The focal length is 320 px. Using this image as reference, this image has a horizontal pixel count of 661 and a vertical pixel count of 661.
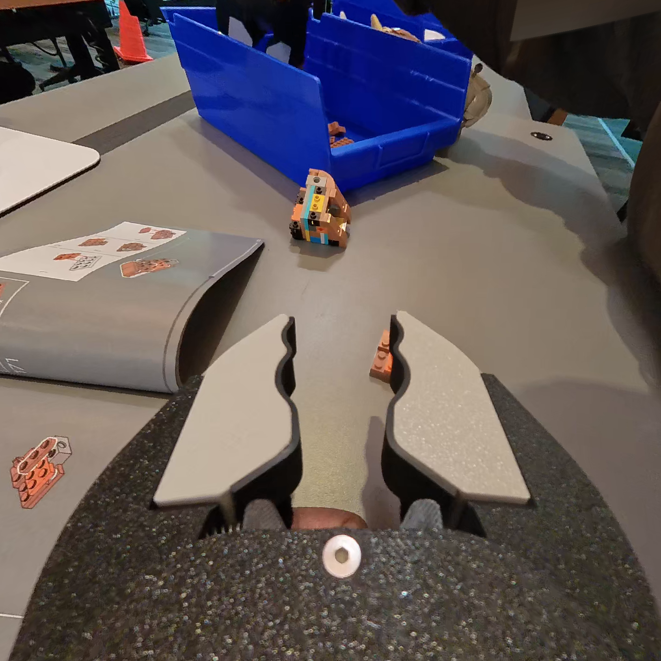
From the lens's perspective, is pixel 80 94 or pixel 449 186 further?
pixel 80 94

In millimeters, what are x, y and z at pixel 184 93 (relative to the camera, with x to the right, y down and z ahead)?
(-222, -364, 514)

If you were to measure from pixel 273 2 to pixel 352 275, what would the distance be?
0.808 feet

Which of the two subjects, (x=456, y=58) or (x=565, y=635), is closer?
(x=565, y=635)

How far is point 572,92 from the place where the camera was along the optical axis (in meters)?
0.334

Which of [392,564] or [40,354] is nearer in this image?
[392,564]

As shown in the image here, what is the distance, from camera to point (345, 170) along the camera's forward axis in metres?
0.309

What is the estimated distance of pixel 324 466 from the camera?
16.5cm

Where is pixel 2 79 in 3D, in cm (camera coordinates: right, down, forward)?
(-152.8, -117.5, 161.2)

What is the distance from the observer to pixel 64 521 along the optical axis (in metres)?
0.134

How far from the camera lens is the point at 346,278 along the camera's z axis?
26.2 cm

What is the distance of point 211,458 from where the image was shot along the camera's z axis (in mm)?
70

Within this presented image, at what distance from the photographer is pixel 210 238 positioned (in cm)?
27.2

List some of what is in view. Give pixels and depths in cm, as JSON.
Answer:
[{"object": "open instruction booklet", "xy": [101, 301], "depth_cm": 17.3}, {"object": "grey table", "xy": [458, 272], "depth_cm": 27.6}, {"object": "blue bin", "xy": [261, 100], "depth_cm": 32.2}, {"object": "small orange lego plate", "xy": [380, 358], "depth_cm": 20.2}]

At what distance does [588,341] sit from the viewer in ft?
0.761

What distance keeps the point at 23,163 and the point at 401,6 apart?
43.6 centimetres

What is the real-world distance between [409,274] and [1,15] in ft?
6.895

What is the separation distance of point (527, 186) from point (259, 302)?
37.7cm
